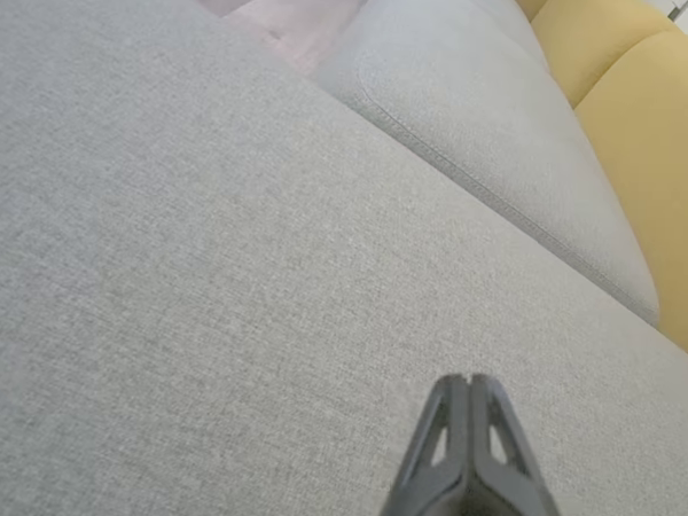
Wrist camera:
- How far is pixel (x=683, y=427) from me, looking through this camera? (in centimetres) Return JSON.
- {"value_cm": 36.9}
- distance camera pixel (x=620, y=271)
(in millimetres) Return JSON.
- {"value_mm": 712}
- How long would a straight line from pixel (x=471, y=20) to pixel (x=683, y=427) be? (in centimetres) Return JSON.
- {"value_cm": 109.9}
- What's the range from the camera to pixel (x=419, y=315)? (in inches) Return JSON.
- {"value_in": 11.6}
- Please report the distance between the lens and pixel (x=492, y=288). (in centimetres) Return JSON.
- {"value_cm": 36.0}
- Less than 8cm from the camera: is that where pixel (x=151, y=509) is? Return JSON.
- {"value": false}
